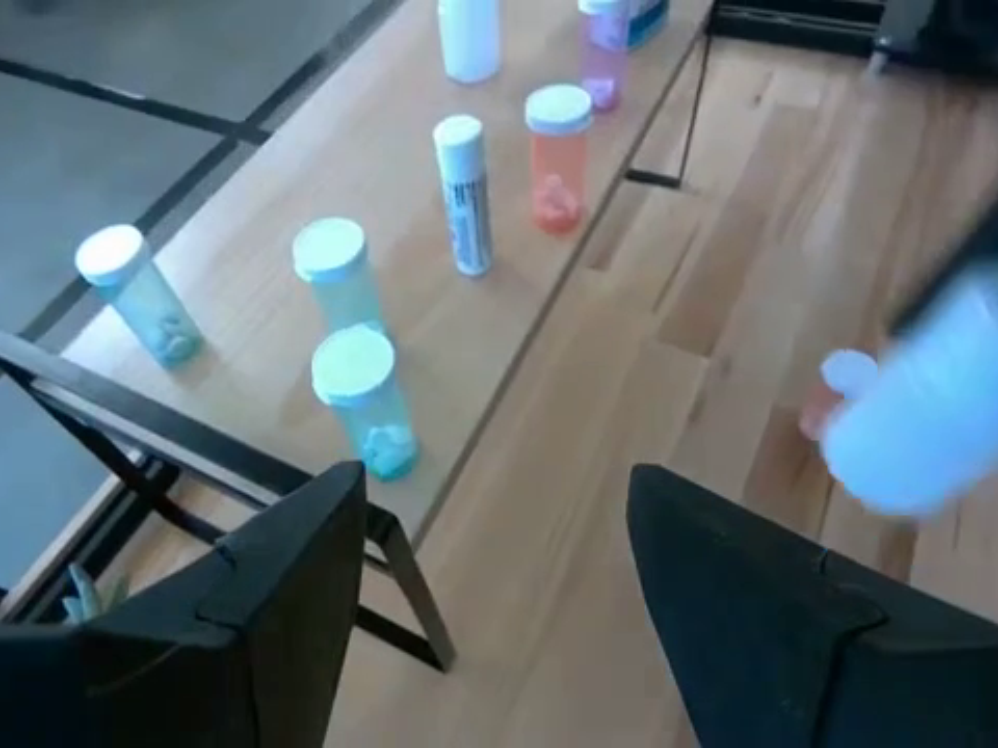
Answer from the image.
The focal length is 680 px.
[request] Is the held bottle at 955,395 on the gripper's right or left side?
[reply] That's right.
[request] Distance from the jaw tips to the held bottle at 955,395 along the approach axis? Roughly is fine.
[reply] Roughly 0.02 m.
